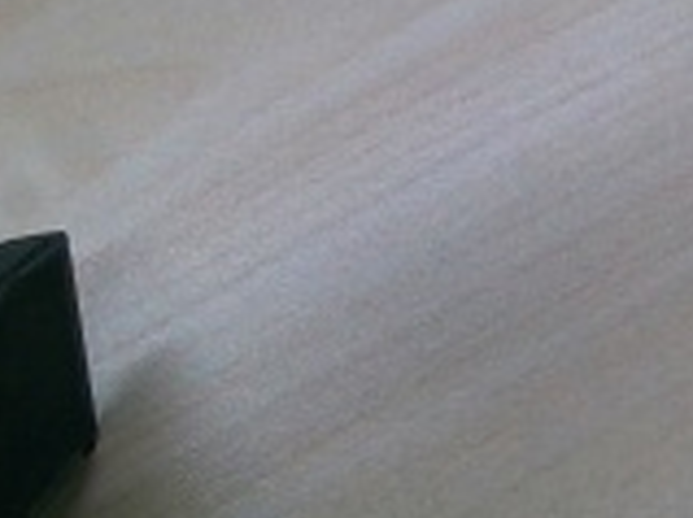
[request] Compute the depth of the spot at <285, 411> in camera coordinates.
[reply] 10.2 centimeters
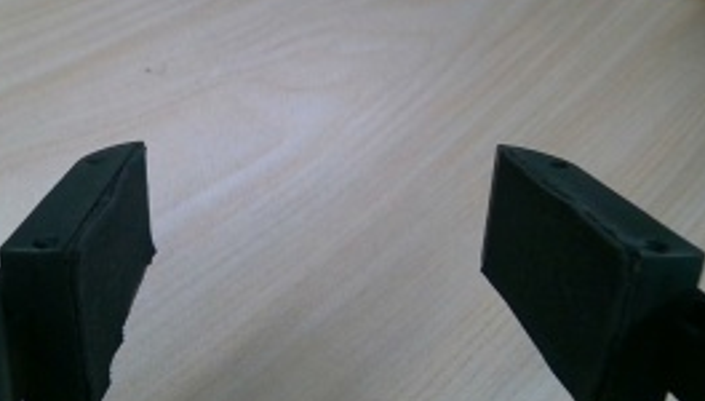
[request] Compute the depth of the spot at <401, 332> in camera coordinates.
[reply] 14.5 centimeters
